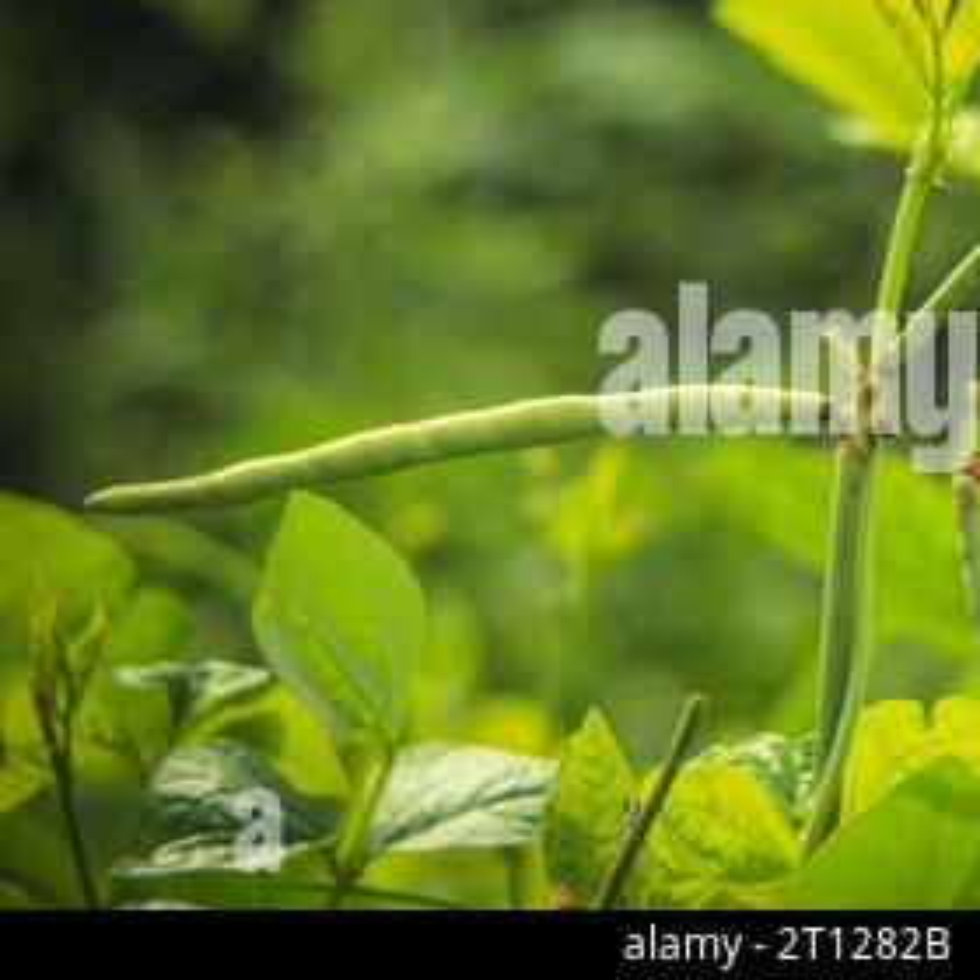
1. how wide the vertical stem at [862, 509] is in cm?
about 0.4 centimeters
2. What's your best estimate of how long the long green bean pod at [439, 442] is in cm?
about 9.1 centimeters
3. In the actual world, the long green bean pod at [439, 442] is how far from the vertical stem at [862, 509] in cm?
about 5.3 centimeters
